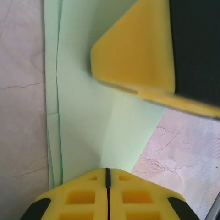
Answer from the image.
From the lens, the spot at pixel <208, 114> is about 3.3 in away.
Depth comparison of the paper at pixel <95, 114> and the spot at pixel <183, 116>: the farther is the spot at pixel <183, 116>.
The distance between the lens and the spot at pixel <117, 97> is 4.0 in.
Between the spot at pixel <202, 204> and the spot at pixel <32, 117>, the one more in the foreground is the spot at pixel <32, 117>.
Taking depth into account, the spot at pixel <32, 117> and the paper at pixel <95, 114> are 1.3 in apart.
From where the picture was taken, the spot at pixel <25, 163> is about 2.6 in away.
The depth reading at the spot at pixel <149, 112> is 5.1 in.
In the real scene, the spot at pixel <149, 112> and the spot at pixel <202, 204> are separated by 8.7 in, point to point.
